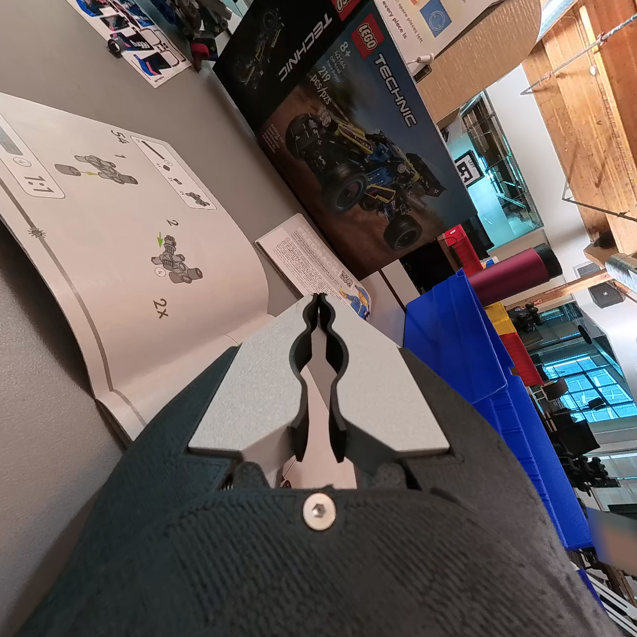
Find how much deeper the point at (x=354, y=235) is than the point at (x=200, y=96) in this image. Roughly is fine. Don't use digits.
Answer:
Seven centimetres.
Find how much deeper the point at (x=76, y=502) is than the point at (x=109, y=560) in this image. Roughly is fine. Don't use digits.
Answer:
Four centimetres.
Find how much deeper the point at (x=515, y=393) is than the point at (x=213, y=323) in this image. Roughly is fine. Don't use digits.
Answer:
Thirty centimetres.
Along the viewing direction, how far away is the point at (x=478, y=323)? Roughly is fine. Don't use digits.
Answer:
Thirty centimetres.
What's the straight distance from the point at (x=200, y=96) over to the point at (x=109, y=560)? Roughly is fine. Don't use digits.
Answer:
Thirty centimetres.
